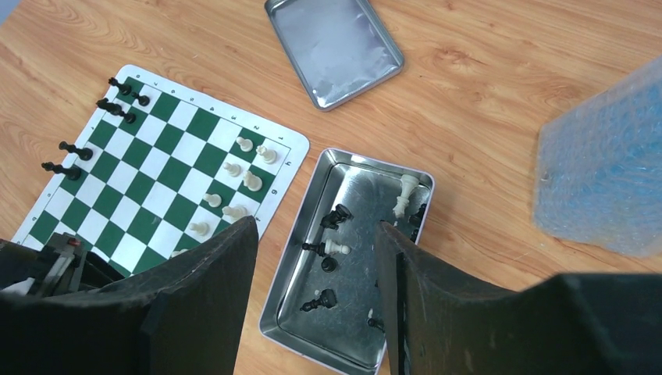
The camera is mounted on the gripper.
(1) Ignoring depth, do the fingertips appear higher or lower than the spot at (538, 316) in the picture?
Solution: higher
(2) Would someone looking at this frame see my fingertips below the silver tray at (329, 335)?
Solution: no
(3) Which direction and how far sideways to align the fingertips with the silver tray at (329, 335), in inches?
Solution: 0.3 to the right
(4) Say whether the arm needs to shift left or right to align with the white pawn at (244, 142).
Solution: left
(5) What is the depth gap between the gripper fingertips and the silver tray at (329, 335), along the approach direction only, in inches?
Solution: 0.7
